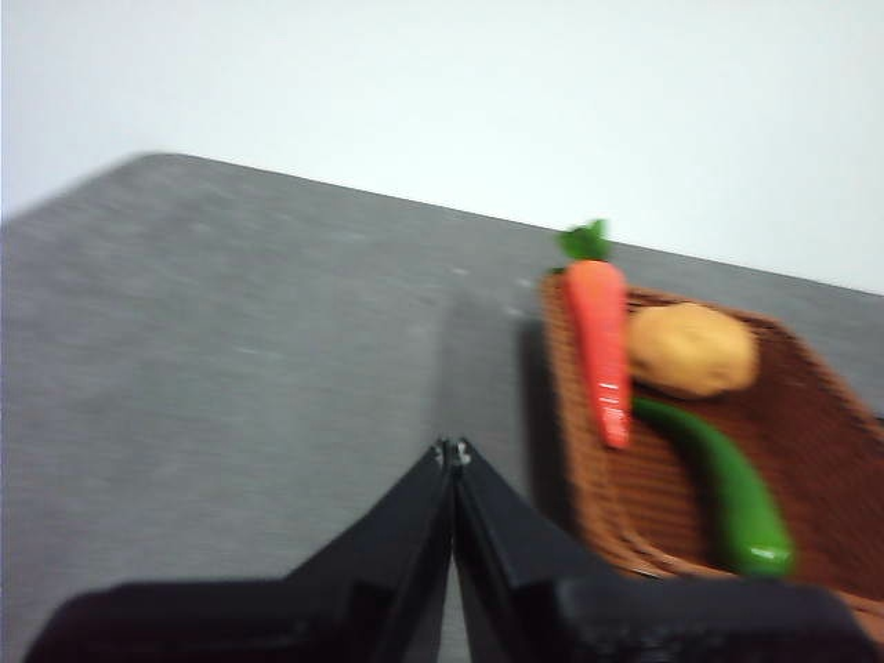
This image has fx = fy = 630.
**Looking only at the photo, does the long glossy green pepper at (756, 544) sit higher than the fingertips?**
No.

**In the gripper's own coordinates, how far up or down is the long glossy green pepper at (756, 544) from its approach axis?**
It's 118 mm down in the gripper's frame.

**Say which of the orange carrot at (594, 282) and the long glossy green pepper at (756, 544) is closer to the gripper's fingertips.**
Pretty sure it's the long glossy green pepper.

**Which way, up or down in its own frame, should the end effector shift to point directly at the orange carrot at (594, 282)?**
Go down.

